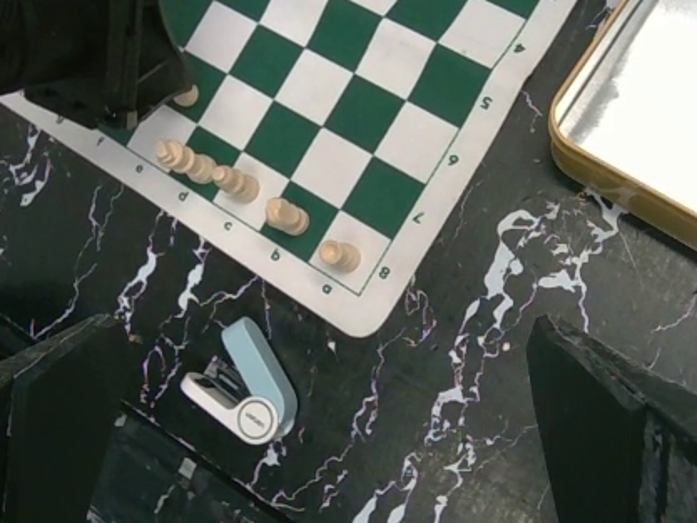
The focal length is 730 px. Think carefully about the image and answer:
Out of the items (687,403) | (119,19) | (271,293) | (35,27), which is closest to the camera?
(687,403)

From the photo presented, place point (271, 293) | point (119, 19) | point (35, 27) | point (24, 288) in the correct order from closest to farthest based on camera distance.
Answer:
point (35, 27)
point (119, 19)
point (271, 293)
point (24, 288)

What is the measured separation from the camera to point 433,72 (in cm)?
41.6

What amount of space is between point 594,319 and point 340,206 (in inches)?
6.10

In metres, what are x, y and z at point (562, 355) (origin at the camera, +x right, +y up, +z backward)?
(0.037, -0.016, -0.126)

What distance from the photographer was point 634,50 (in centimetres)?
38.5

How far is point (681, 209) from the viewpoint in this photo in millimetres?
324

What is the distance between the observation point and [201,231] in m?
0.448

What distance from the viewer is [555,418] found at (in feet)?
0.424

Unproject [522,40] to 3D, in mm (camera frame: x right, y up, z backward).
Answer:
(98, 124, -403)

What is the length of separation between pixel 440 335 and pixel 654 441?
1.032 feet

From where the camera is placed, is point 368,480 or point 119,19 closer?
point 119,19

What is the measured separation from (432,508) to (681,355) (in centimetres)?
15.4

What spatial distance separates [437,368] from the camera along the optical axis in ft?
1.313

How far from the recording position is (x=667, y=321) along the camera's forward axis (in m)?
0.369

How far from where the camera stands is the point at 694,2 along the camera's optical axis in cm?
37.9

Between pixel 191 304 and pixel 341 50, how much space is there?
179mm

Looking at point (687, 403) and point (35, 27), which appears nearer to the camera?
point (687, 403)

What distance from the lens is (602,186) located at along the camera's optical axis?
1.198 ft

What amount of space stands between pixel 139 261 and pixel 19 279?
0.091 metres

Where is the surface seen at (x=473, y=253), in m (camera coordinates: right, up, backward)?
(0.070, 0.005, -0.400)

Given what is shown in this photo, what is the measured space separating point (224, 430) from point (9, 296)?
17.9 centimetres

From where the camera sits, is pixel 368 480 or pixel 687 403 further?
pixel 368 480
